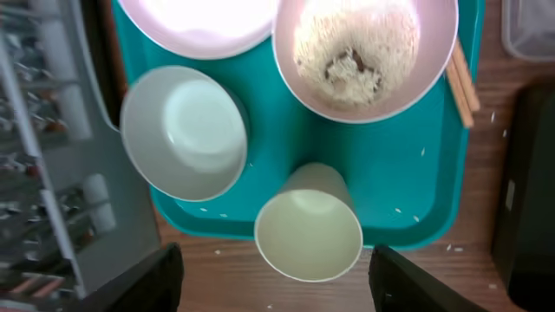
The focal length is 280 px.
Consider the white bowl at [184, 130]. Is the teal tray at [395, 156] to its right or its left in the image?
=> right
Is it true that advancing the gripper 25 centimetres would make its fingertips overshoot the teal tray at [395, 156]? Yes or no?
=> yes
